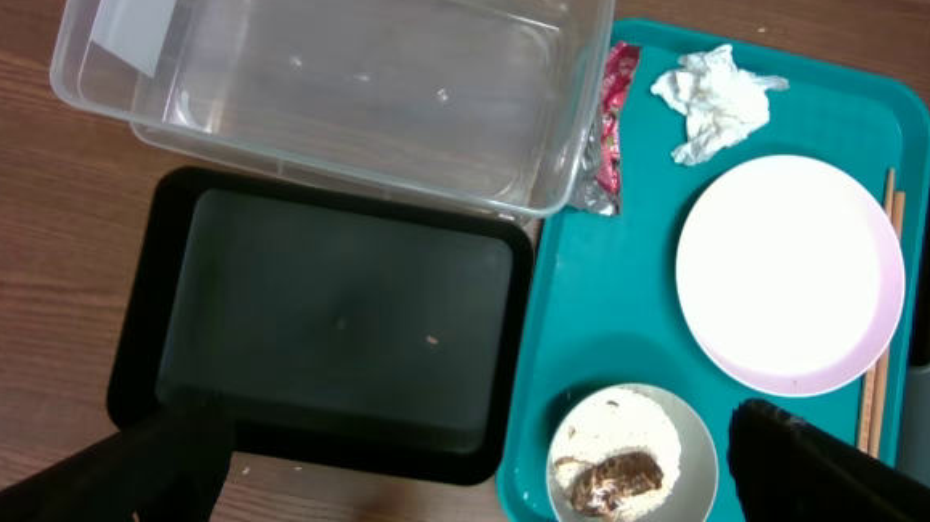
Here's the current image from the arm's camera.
<question>does the black tray at (326, 305) fall within 0.5 metres of gripper tips
Return a boolean.</question>
<answer>true</answer>
<question>does the teal tray at (607, 336) fall within 0.16 metres of gripper tips
Return a boolean.</question>
<answer>false</answer>
<question>does the white tissue fall within 0.78 metres of gripper tips
Return a boolean.</question>
<answer>true</answer>
